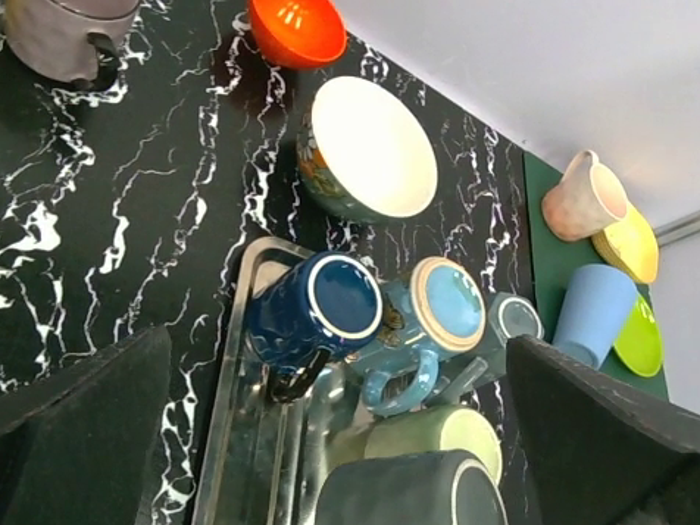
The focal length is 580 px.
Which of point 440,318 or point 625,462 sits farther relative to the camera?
point 440,318

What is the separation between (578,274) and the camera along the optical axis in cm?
76.0

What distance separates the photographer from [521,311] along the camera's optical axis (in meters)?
0.515

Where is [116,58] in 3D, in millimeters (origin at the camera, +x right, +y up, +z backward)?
(-170, 149, -418)

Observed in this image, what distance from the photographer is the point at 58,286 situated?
409 mm

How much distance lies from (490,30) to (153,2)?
40.3 centimetres

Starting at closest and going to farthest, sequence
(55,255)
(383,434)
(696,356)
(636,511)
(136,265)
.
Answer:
1. (636,511)
2. (55,255)
3. (136,265)
4. (383,434)
5. (696,356)

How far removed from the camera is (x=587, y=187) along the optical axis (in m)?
0.772

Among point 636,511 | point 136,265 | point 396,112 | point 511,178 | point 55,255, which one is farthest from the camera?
point 511,178

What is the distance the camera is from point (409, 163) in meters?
0.596

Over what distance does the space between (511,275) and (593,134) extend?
29.1cm

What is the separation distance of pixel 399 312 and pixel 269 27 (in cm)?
31.1

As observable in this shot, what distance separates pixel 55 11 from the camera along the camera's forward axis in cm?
40.1

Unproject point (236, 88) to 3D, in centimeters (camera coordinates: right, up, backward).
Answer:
(-11.5, 17.5, -58.1)

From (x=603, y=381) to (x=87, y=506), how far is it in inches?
3.80

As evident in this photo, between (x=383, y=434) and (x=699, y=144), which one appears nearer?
(x=383, y=434)

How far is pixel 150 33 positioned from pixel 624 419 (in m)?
0.564

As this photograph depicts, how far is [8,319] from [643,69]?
0.773 metres

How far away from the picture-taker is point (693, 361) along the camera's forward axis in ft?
3.003

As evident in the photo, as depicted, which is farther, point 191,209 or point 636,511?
point 191,209

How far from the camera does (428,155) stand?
602 millimetres

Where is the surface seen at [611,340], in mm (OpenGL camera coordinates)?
(321, -96, -701)

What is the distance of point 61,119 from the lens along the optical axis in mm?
458
